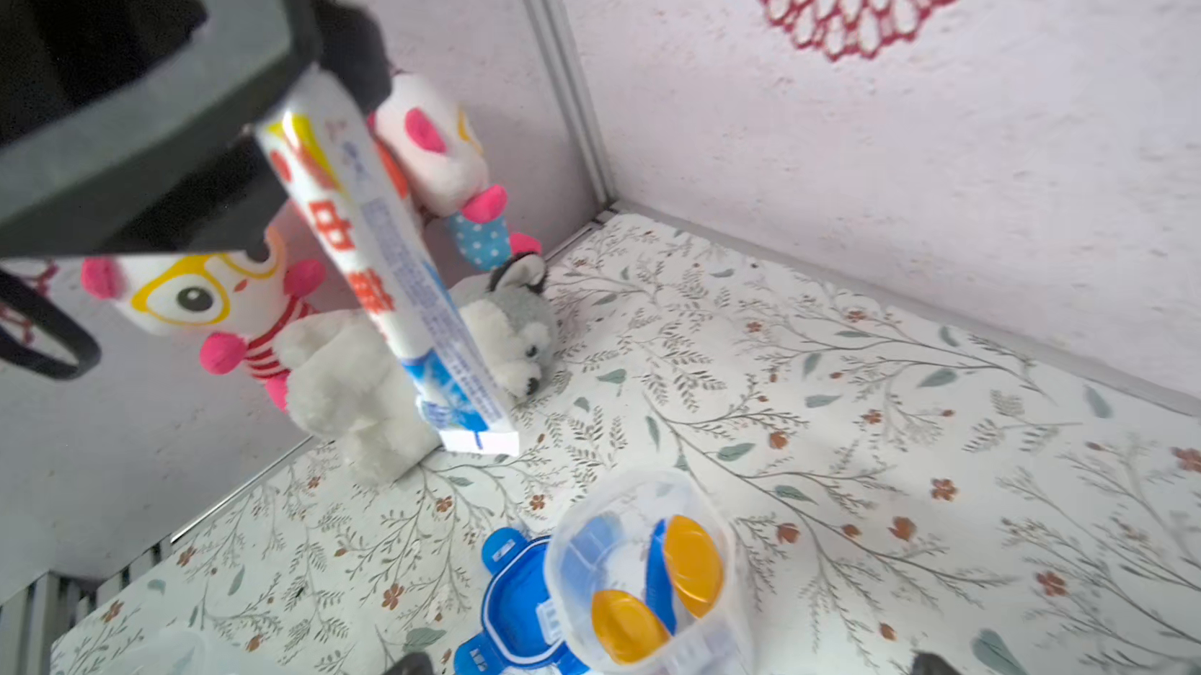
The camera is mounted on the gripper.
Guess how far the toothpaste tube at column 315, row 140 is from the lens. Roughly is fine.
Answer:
0.10 m or so.
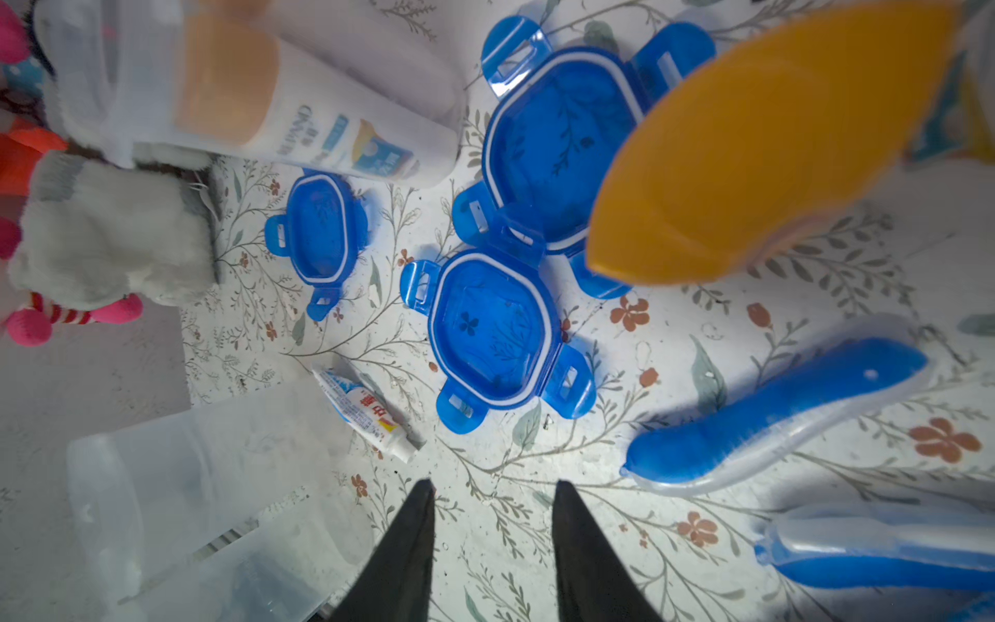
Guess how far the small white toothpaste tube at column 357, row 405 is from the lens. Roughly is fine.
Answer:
0.26 m or so.
